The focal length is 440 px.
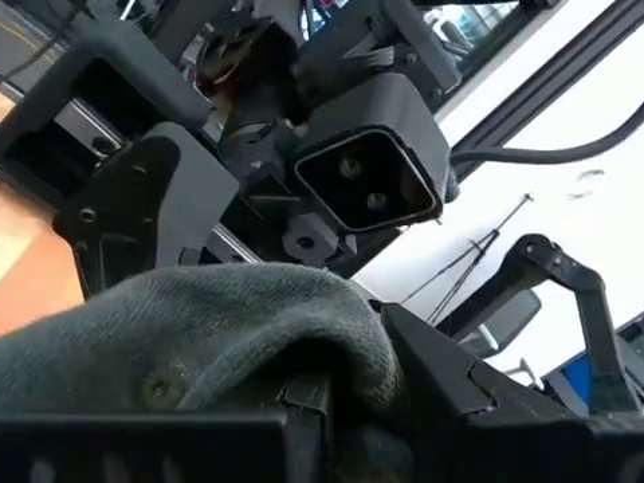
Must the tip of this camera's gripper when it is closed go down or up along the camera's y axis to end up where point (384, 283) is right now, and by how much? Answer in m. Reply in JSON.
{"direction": "down", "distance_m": 0.343}

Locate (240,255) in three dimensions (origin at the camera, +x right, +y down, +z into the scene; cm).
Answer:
(-3.3, 0.6, 17.3)

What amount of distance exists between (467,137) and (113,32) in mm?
504

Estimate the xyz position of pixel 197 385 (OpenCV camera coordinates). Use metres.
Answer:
(-0.022, 0.025, 0.075)

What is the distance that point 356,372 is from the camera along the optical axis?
0.08 m

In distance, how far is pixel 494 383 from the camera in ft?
0.21

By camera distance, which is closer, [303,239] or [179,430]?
[179,430]

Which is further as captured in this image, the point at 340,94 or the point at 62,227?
the point at 340,94

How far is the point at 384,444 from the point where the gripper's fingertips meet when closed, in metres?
0.03

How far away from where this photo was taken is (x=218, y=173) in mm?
139

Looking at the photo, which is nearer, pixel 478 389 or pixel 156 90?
pixel 478 389

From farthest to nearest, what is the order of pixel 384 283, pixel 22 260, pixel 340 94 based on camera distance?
pixel 384 283 → pixel 22 260 → pixel 340 94

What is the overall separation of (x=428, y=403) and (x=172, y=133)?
0.10 meters

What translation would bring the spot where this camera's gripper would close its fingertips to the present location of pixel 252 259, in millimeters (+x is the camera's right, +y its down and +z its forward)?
(-35, -13, 68)

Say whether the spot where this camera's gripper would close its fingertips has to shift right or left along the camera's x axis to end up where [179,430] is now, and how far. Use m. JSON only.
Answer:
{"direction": "left", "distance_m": 0.018}

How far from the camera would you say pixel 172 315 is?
83 millimetres

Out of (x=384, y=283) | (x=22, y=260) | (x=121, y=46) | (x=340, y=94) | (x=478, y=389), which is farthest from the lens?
(x=384, y=283)

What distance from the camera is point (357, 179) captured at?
0.17 meters

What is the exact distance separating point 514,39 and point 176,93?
3.40 meters

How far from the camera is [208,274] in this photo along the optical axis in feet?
0.28

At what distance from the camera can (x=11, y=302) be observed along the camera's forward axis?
15.98 inches

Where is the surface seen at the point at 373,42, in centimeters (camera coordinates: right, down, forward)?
(2.4, -9.3, 20.4)

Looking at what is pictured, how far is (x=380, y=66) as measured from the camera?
0.20 meters

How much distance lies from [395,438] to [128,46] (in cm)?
12.7

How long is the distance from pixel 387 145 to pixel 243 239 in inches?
2.66

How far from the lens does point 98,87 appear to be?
131 mm

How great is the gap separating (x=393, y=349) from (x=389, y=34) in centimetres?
16.9
